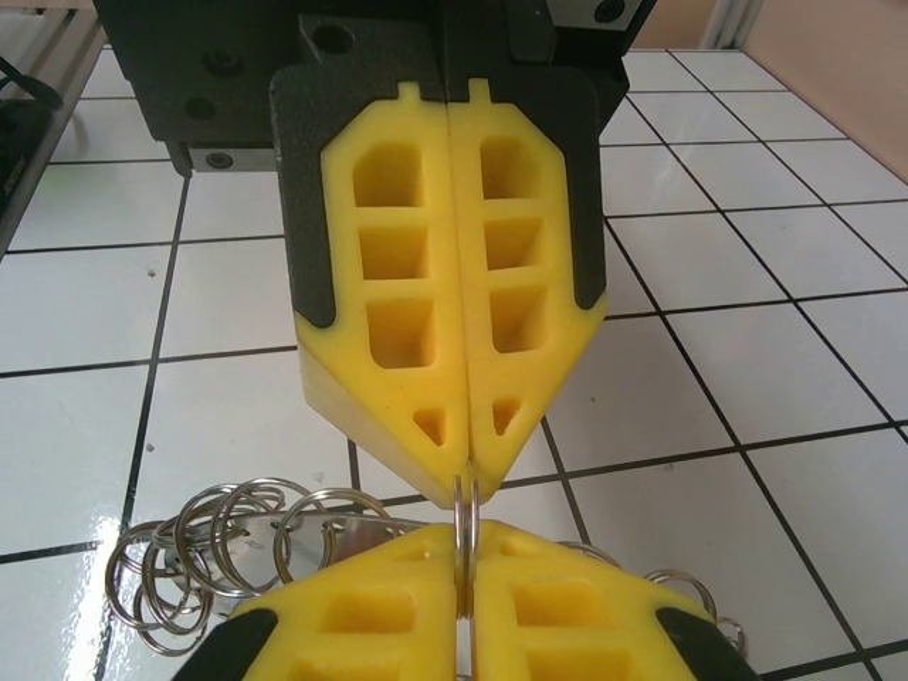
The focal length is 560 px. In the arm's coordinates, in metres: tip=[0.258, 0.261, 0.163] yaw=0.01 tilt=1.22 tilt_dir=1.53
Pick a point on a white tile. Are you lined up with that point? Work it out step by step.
White tile: at (82, 305)
Spot straight below the gripper: below the picture
Gap right in the picture ~ -0.199 m
Gap up in the picture ~ 0.198 m
Picture right, in the arm's axes = (cos(yaw), sin(yaw)) = (cos(0.01), sin(0.01)) = (1.000, 0.010)
Picture up, in the arm's axes = (-sin(yaw), cos(yaw)) = (-0.010, 1.000)
Move = gap right * picture right + gap up * picture up = -0.199 * (1.000, 0.010) + 0.198 * (-0.010, 1.000) = (-0.201, 0.196) m
New position = tip + move = (0.258, 0.261) + (-0.201, 0.196) = (0.057, 0.457) m
Distance to move = sqrt((-0.201)**2 + 0.196**2) = 0.281 m
Lined up (within 0.02 m)? 0.281 >= 0.02, so no
